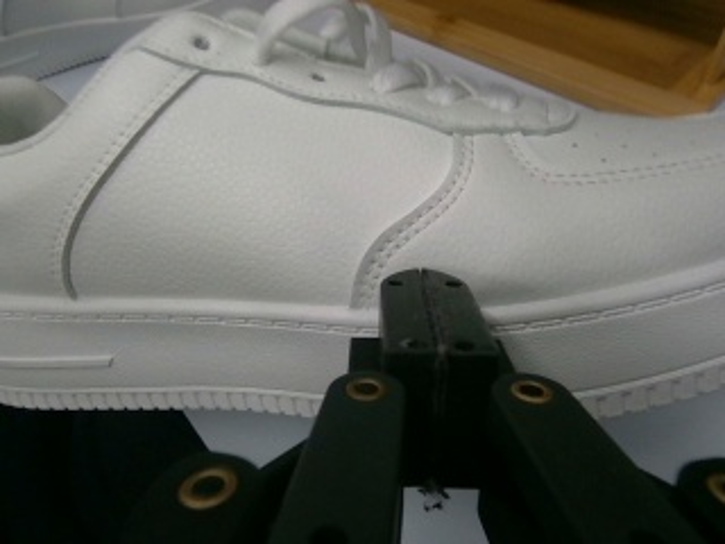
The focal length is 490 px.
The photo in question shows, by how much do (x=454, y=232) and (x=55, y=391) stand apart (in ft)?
0.42

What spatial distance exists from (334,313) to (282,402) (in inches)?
1.32

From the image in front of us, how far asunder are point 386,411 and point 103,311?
0.10m

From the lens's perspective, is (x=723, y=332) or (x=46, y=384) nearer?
(x=723, y=332)

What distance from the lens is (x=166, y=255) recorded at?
11.5cm

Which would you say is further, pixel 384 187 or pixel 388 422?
pixel 384 187

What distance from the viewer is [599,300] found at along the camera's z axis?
0.332ft

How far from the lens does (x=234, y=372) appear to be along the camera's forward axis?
0.13 meters

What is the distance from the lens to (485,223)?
0.341ft

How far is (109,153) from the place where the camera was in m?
0.11

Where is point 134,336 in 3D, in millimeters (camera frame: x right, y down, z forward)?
(-60, 17, 131)

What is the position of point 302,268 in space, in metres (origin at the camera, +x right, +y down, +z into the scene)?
(-0.013, -0.001, 0.110)

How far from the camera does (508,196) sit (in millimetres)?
106

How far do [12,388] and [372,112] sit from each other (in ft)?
0.44

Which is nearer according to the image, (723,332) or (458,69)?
(723,332)

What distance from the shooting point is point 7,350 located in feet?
0.46

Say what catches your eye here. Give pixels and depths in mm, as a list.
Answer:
- wooden rack (596,46): 274 mm

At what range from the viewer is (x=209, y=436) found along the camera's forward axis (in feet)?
0.63
